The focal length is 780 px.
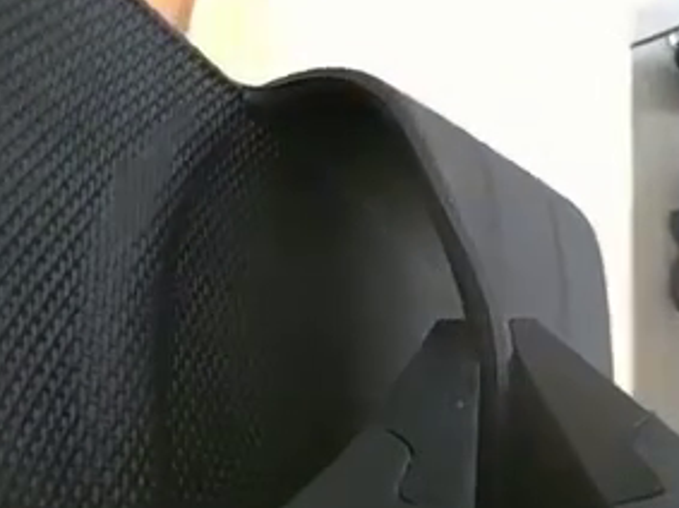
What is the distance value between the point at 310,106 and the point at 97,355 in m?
0.057

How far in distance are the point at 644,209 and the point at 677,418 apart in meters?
0.550

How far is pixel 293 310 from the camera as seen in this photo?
0.141m

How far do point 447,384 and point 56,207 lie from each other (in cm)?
5.9

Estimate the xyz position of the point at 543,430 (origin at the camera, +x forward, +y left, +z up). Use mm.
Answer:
(76, -20, -17)

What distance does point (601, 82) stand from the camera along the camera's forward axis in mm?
323

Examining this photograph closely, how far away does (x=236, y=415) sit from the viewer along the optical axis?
0.131m

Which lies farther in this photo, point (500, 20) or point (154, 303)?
point (500, 20)

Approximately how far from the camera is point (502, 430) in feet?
0.300

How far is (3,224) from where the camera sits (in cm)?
10.1

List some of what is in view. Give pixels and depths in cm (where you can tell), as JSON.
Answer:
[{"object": "black slide", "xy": [65, 209], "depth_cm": 11.0}, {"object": "broad strap", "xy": [459, 295]}]

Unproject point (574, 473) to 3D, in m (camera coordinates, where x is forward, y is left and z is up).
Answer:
(0.067, -0.021, -0.019)

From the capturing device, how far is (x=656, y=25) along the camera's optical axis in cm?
215.7

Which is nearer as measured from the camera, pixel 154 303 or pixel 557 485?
pixel 557 485

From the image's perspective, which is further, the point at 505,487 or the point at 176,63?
the point at 176,63

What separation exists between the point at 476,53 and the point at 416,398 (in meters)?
0.224

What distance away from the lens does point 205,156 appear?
13.2cm

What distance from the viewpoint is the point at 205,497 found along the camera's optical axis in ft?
0.405
